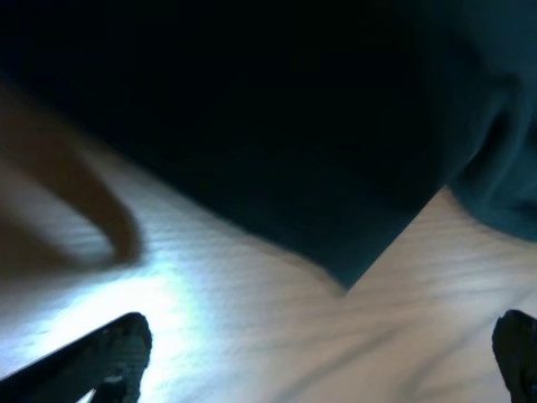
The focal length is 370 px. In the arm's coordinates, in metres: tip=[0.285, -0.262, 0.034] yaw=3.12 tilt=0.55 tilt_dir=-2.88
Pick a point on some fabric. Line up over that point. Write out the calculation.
Fabric: pixel (310, 110)
Going straight down, the gripper lands at: (259, 262)
Gap right in the picture ≈ 0.020 m
Gap up in the picture ≈ 0.053 m
Picture right, in the arm's axes = (cos(yaw), sin(yaw)) = (cos(3.12), sin(3.12)) = (-1.000, 0.022)
Picture up, in the arm's axes = (-sin(yaw), cos(yaw)) = (-0.022, -1.000)
Move = gap right × picture right + gap up × picture up = 0.020 × (-1.000, 0.022) + 0.053 × (-0.022, -1.000) = (-0.021, -0.053) m
Goal = tip + move = (0.285, -0.262) + (-0.021, -0.053) = (0.264, -0.315) m
Length of the move = √((-0.021)² + (-0.053)²) = 0.057 m
Lined up before the move (within 0.02 m)? 0.057 ≥ 0.02, so no
